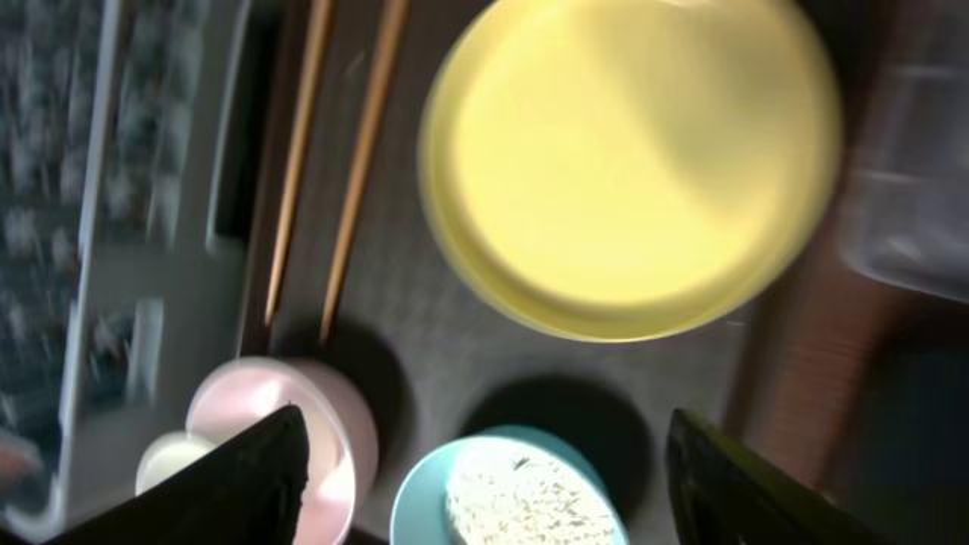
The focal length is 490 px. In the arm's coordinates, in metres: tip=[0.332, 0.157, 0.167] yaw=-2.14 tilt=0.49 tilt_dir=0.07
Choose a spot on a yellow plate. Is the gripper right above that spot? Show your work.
Yellow plate: at (630, 138)
Where the gripper would land: (576, 330)
Gap right in the picture ≈ 0.023 m
Gap up in the picture ≈ 0.096 m
Picture right, in the arm's axes = (cos(yaw), sin(yaw)) = (cos(-2.14), sin(-2.14)) = (-0.539, -0.842)
Picture up, in the arm's axes = (-sin(yaw), cos(yaw)) = (0.842, -0.539)
Move = gap right × picture right + gap up × picture up = 0.023 × (-0.539, -0.842) + 0.096 × (0.842, -0.539) = (0.068, -0.071) m
New position = tip + move = (0.332, 0.157) + (0.068, -0.071) = (0.400, 0.086) m
Distance to move = √(0.068² + (-0.071)²) = 0.098 m
Lined up (within 0.02 m)? 0.098 ≥ 0.02, so no
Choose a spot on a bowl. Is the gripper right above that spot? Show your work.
Bowl: at (418, 520)
Where the gripper would land: (576, 330)
Gap right in the picture ≈ -0.083 m
Gap up in the picture ≈ -0.109 m
Picture right, in the arm's axes = (cos(yaw), sin(yaw)) = (cos(-2.14), sin(-2.14)) = (-0.539, -0.842)
Picture up, in the arm's axes = (-sin(yaw), cos(yaw)) = (0.842, -0.539)
Move = gap right × picture right + gap up × picture up = -0.083 × (-0.539, -0.842) + (-0.109) × (0.842, -0.539) = (-0.047, 0.129) m
New position = tip + move = (0.332, 0.157) + (-0.047, 0.129) = (0.285, 0.286) m
Distance to move = √((-0.047)² + 0.129²) = 0.137 m
Lined up (within 0.02 m)? 0.137 ≥ 0.02, so no
